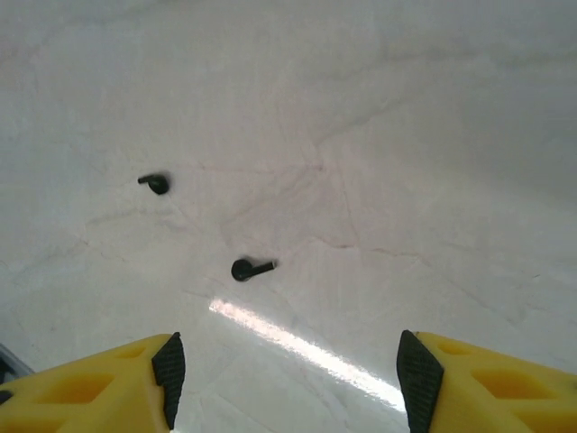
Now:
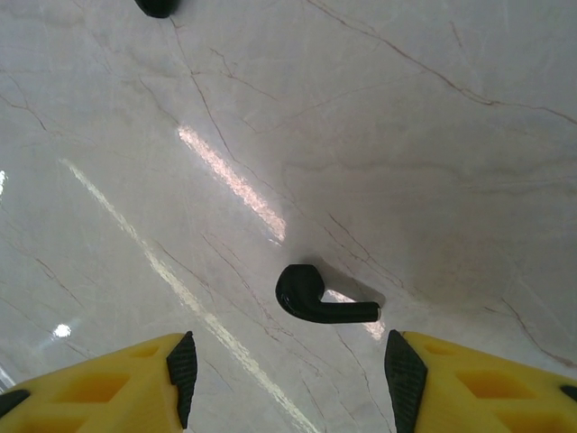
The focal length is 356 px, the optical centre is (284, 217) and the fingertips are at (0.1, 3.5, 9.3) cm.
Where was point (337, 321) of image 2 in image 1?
[259, 272]
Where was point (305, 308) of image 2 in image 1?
[246, 272]
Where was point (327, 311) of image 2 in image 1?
[254, 269]
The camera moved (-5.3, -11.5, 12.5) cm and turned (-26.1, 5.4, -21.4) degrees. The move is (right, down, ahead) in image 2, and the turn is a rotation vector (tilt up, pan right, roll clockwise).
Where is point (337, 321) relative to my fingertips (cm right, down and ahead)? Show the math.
Match in image 1: (259, 272)
Lens distortion: small
With the camera's turn undone = (259, 272) rotated by (26.1, -5.4, 21.4) degrees = (236, 89)
Parallax in y = 89 - 321 = -232 px
Pixels from centre = 89 - 217 = -128 px
Depth = (focal length * move down - pixels from centre * move ahead) / parallax = (356 * (-11.5) - (-128) * 12.5) / (-232) = (-4094 - (-1600)) / (-232) = -2494 / (-232) = 10.8 cm
Right of the camera = (x - centre x) * depth / focal length = (337 - 284) * 10.8 / 356 = 1.6 cm
Down from the camera = (y - centre y) * depth / focal length = (321 - 217) * 10.8 / 356 = 3.2 cm
Offset = (right, down, depth) - fingertips = (1.6, 3.2, 10.8) - (0.1, 3.5, 9.3) = (1.5, -0.3, 1.5) cm
Between the fingers? maybe
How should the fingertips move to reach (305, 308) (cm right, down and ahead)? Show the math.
Match in image 1: (246, 272)
Lens distortion: small
With the camera's turn undone = (246, 272) rotated by (26.1, -5.4, 21.4) degrees = (222, 83)
Parallax in y = 83 - 308 = -225 px
Pixels from centre = 83 - 217 = -134 px
Depth = (focal length * move down - pixels from centre * move ahead) / parallax = (356 * (-11.5) - (-134) * 12.5) / (-225) = (-4094 - (-1675)) / (-225) = -2419 / (-225) = 10.8 cm
Right of the camera = (x - centre x) * depth / focal length = (305 - 284) * 10.8 / 356 = 0.6 cm
Down from the camera = (y - centre y) * depth / focal length = (308 - 217) * 10.8 / 356 = 2.8 cm
Offset = (right, down, depth) - fingertips = (0.6, 2.8, 10.8) - (0.1, 3.5, 9.3) = (0.5, -0.7, 1.5) cm
Between the fingers? no
